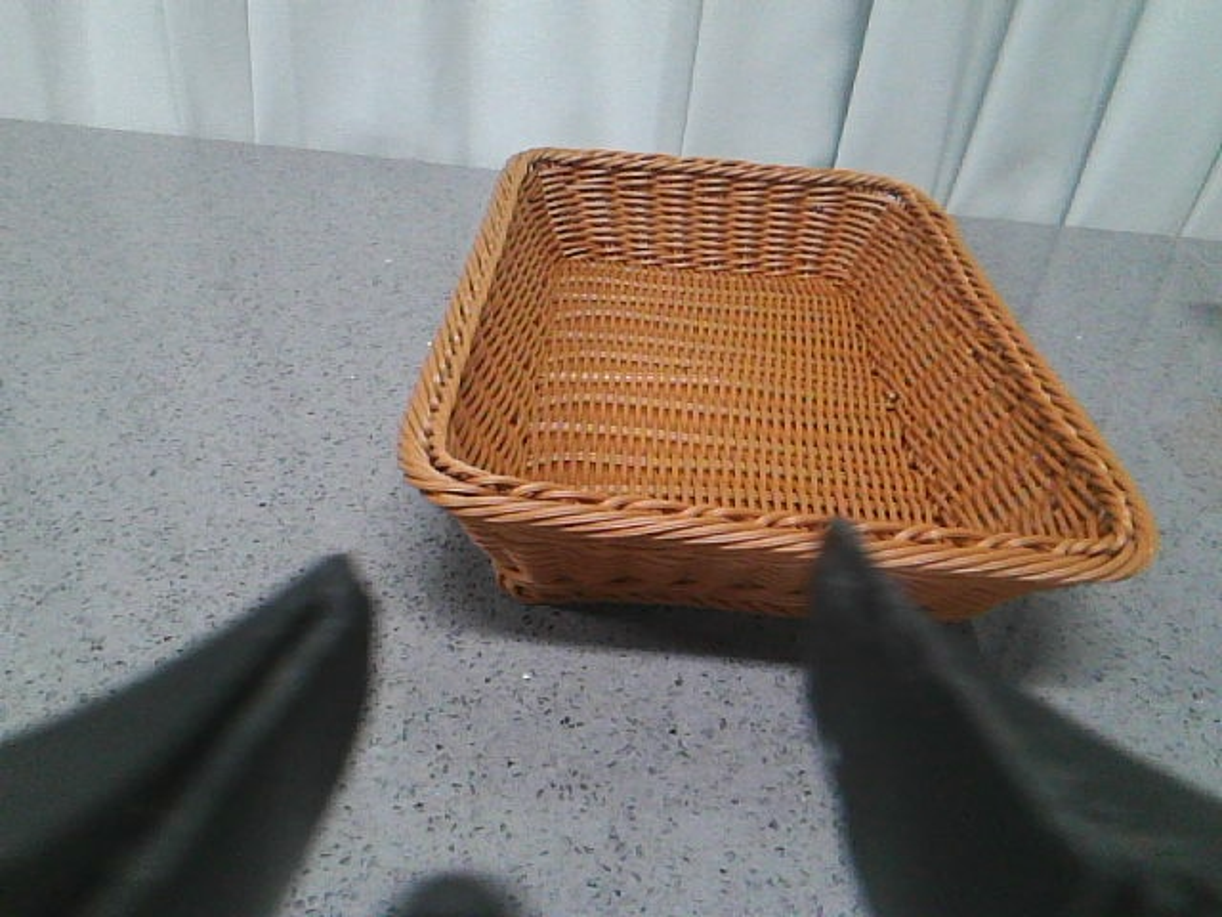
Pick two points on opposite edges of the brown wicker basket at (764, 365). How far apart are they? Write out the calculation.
True size ≈ 24.2 cm
Opposite edges: (423, 370), (1076, 399)
Size in pixels = √((1076 - 423)² + (399 - 370)²) = 654 px
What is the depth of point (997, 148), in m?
0.700
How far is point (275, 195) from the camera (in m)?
0.621
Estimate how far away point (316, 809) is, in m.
0.098
